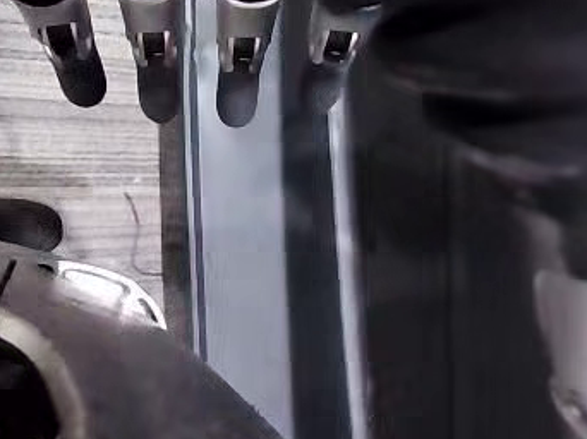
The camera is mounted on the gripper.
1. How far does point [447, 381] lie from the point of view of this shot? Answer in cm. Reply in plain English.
Relative to the camera, point [447, 381] sits at a depth of 67.6 cm.
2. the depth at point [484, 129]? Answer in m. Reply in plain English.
Point [484, 129] appears at a camera distance of 0.078 m.
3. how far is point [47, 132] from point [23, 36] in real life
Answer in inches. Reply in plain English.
The straight-line distance between point [23, 36] and point [47, 132] is 4.1 in.
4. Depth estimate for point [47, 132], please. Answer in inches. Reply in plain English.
From the viewpoint of this photo, point [47, 132] is 21.6 in away.
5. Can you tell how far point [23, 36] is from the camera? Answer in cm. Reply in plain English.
Looking through the camera, point [23, 36] is about 53.6 cm away.
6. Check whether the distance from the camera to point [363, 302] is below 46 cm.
No.
